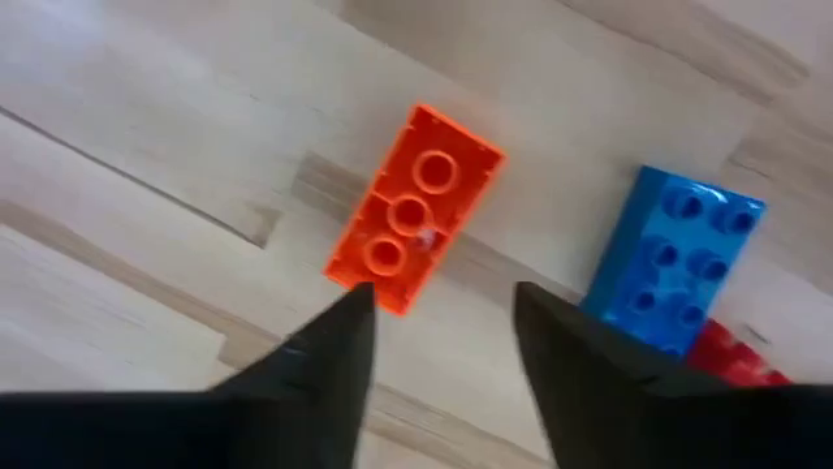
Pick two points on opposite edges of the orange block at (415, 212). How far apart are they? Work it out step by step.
Actual size ≈ 3.1 cm
Endpoints: (371, 188), (454, 234)
Apparent size = √((454 - 371)² + (234 - 188)²) = 95 px
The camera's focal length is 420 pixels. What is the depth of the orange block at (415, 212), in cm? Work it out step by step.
Distance = focal length · actual size / apparent size = 420 · 3.1 / 95 = 13.7 cm
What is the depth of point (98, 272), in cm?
17.5
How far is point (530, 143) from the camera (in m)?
0.146
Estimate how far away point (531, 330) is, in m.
0.102
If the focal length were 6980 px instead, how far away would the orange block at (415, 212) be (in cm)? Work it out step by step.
Distance = focal length · actual size / apparent size = 6980 · 3.1 / 95 = 227.8 cm
